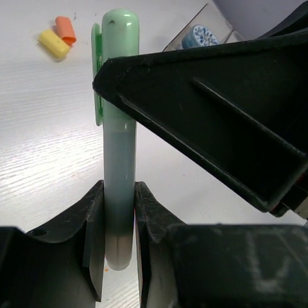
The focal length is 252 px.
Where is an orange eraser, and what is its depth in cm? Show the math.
Pixel: (65, 29)
Opposite edges: (60, 16), (69, 45)
Span in the image = √((69 − 60)² + (45 − 16)²) = 30 px
Real span ≈ 4.6 cm
Depth = focal length × real span / span in the image = 252 × 4.6 / 30 = 38.6 cm
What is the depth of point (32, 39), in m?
0.35
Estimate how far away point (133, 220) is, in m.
0.12
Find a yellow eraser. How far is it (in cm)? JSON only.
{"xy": [53, 44], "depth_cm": 34.6}
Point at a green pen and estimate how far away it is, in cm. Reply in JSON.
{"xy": [119, 128], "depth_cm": 9.9}
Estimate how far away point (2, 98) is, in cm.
29.8
